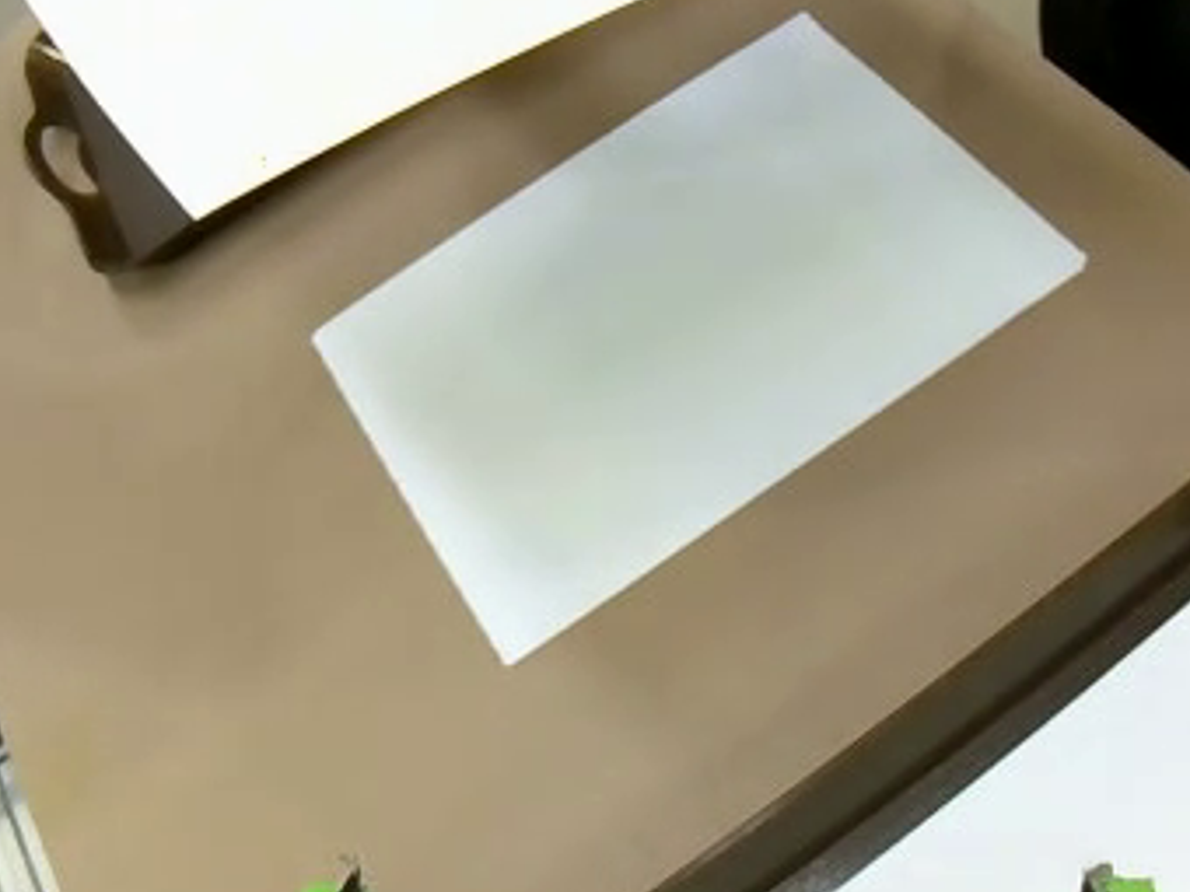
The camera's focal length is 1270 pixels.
The range from the camera to the paper near x=771, y=253 is 553mm.
At its longest, the paper near x=771, y=253 measures roughly 295mm.
